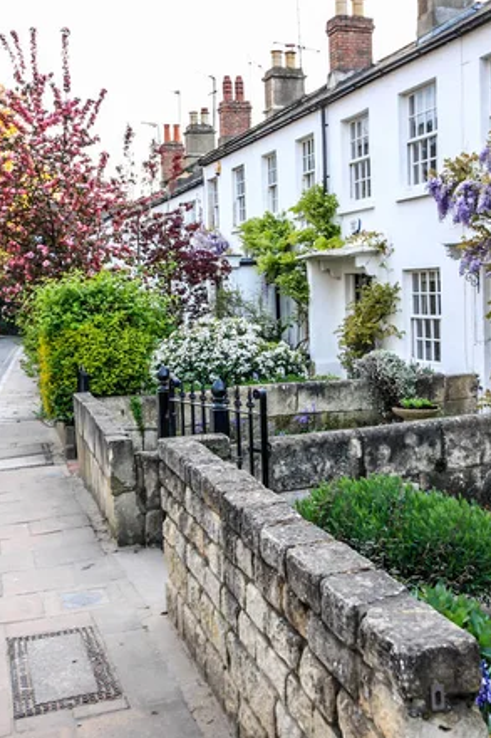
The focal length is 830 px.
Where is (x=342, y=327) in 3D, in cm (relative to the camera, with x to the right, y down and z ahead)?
(188, -80, 1606)

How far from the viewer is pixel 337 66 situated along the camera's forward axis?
688 inches

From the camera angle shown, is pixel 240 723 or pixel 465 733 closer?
pixel 465 733

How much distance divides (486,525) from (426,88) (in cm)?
1071

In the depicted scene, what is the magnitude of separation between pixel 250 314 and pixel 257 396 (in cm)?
1333

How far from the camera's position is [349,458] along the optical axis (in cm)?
744

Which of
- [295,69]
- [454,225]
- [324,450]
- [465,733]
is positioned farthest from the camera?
[295,69]

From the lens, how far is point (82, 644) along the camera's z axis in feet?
18.6

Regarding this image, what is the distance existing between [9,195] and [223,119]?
10.9 meters

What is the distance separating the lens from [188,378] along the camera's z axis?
1246 centimetres

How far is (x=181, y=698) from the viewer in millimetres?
4838

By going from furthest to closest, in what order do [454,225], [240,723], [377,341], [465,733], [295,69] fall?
[295,69] > [377,341] > [454,225] > [240,723] > [465,733]

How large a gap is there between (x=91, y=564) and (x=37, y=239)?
33.0 ft

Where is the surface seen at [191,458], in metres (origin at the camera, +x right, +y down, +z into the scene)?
(-0.34, 0.56, 5.25)

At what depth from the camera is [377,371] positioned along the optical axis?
1184 centimetres

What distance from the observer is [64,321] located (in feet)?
41.1

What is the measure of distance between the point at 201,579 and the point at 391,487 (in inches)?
50.8

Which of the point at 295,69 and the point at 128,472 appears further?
the point at 295,69

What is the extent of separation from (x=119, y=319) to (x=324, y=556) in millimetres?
9740

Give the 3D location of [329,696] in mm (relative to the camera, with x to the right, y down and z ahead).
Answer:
(305, 1192, 3049)

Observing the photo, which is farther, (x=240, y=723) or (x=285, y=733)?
(x=240, y=723)

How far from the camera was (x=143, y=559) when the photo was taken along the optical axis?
7.46 metres

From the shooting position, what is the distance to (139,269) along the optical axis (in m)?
16.5
